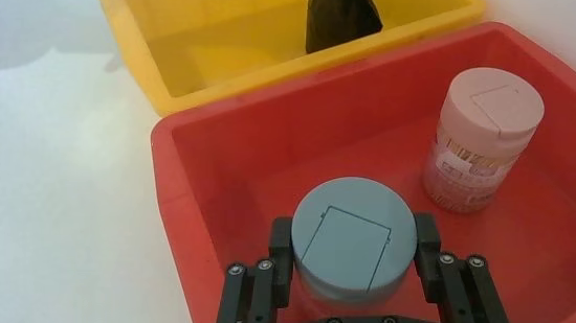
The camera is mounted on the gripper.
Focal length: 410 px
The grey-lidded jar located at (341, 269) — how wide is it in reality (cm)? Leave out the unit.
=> 5.0
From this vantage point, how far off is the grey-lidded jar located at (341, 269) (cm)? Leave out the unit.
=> 15.8
